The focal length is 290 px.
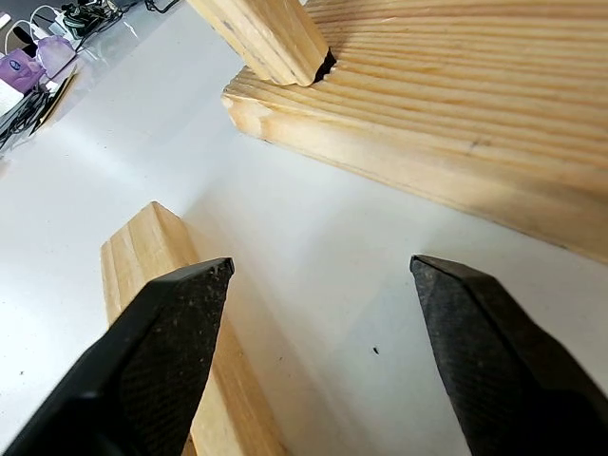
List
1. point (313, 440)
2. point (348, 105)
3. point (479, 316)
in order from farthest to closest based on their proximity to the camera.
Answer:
point (348, 105)
point (313, 440)
point (479, 316)

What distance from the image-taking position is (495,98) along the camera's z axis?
3.66 inches

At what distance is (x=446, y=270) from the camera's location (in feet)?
0.248

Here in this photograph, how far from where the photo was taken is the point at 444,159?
0.095m

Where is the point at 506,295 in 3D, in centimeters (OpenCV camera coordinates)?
(4.3, 1.1, 6.4)

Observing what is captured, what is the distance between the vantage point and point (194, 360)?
7.3 cm

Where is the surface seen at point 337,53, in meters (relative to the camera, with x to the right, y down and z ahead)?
(0.013, -0.097, 0.146)

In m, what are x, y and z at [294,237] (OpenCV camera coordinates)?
(-0.008, -0.004, 0.131)

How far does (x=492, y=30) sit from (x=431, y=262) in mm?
97

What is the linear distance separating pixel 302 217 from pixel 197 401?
85 millimetres

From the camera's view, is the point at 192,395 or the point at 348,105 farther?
the point at 348,105

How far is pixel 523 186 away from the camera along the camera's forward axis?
82mm

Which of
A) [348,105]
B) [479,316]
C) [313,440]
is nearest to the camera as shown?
[479,316]

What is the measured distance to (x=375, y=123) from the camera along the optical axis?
11.1 cm

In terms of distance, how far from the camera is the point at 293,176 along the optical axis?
154 mm

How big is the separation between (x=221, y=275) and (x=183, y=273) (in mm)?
13

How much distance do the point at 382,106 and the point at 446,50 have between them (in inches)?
1.36

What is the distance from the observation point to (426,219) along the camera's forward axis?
4.31 inches

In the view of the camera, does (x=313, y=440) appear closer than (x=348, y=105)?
Yes

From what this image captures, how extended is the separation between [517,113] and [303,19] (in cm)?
9.3

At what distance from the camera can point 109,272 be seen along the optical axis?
135 millimetres

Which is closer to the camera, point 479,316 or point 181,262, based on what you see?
point 479,316

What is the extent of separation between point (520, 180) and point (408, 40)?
88 mm
